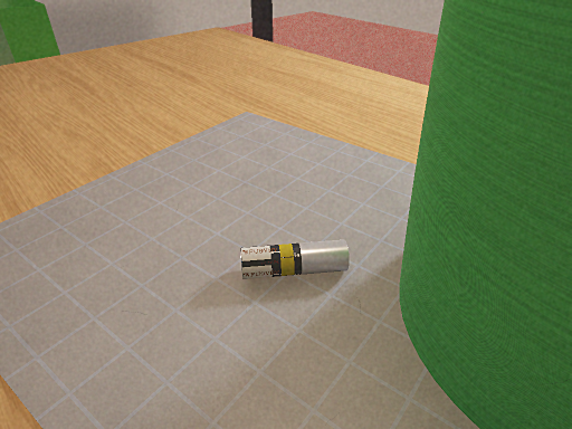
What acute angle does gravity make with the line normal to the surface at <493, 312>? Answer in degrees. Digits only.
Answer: 87
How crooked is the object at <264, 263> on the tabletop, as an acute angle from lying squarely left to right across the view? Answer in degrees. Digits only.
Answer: 6
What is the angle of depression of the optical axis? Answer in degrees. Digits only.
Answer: 36
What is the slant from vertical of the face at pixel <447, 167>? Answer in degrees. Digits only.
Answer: 2
